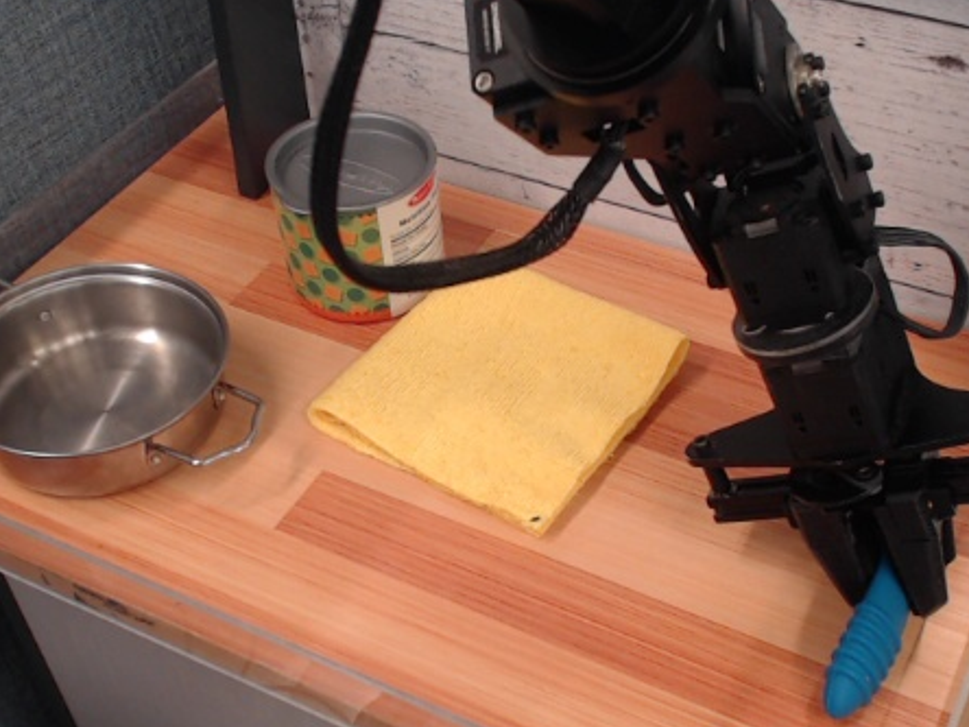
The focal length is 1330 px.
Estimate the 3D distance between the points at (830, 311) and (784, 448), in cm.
5.6
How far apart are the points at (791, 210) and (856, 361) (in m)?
0.05
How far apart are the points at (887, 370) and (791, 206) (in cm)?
6.7
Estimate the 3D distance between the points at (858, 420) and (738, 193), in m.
0.07
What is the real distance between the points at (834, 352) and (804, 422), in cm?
2.7
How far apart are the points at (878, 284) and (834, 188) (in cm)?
5.9
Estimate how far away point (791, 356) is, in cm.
35.7
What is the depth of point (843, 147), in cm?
34.5
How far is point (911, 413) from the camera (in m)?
0.39
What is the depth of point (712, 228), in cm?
35.3
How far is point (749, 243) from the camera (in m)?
0.35
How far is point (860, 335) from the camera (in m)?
0.36
